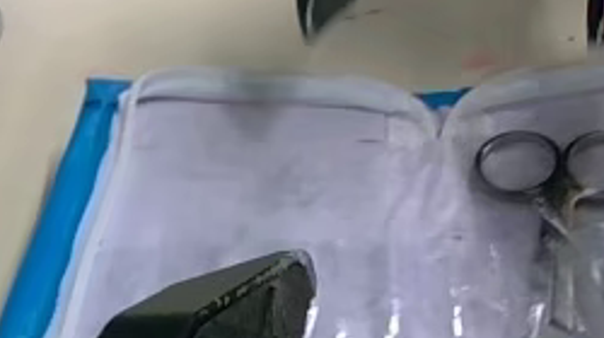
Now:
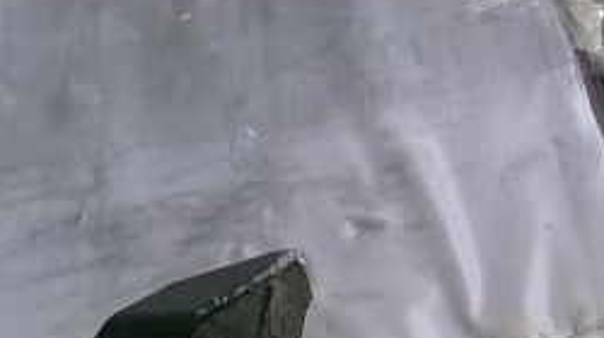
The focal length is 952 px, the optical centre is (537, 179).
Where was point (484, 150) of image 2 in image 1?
out of view
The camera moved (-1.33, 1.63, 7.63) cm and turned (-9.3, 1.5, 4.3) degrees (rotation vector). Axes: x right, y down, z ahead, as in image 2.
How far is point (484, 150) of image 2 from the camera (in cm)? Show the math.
In image 1: out of view, so can't triangulate
Depth ~ 12.0 cm
